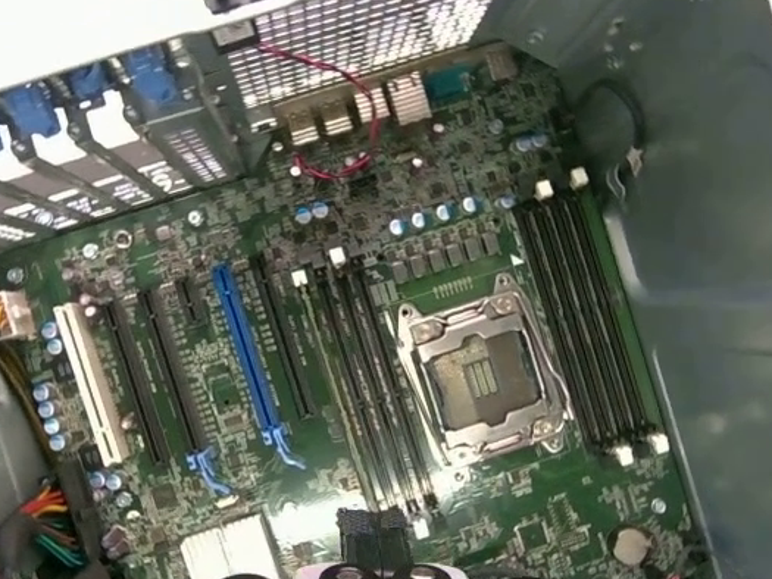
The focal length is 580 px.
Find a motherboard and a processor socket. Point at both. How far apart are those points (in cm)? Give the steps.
Motherboard: at (278, 350), depth ≈ 30.7 cm
Processor socket: at (474, 357), depth ≈ 31.8 cm
Gap in the image plane ≈ 10.6 cm
Depth gap = 31.8 - 30.7 = 1.1 cm
Distance = √(gap in the image plane² + depth gap²) = √(10.6² + 1.1²) = 10.7 cm
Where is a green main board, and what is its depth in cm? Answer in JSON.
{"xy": [537, 512], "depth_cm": 32.2}
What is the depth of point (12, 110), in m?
0.19
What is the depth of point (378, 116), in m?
0.29
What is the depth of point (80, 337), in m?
0.30
